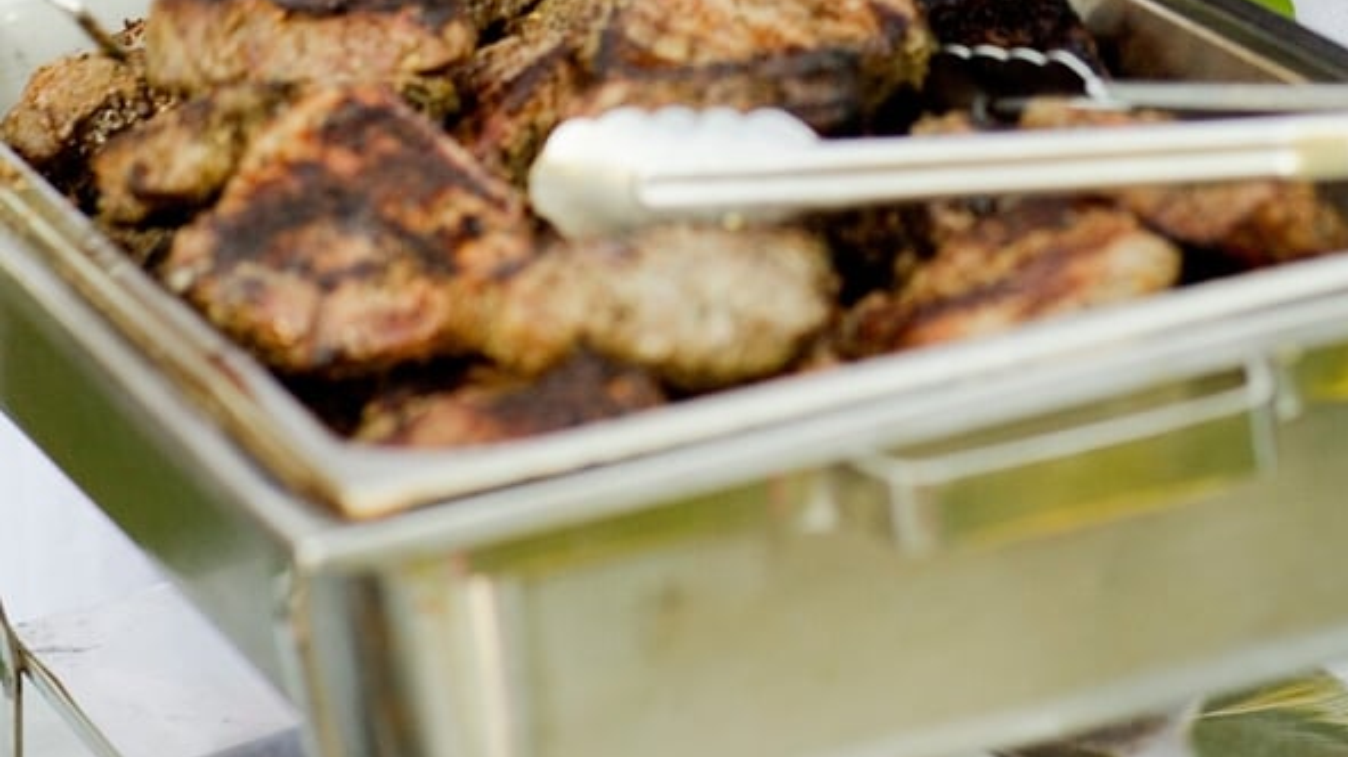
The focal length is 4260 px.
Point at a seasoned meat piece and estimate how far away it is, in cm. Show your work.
Location: (350, 235)
Edge pixels: (163, 272), (528, 208)
Size in pixels = sqrt((528 - 163)^2 + (272 - 208)^2) = 371 px
Actual size ≈ 9.5 cm
Distance from the camera = focal length * actual size / size in pixels = 4260 * 9.5 / 371 = 109.1 cm
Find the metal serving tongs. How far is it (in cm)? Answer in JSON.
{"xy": [1095, 153], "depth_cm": 105.3}
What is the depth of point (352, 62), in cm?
118.8
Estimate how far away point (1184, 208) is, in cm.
108.7
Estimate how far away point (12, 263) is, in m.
1.141
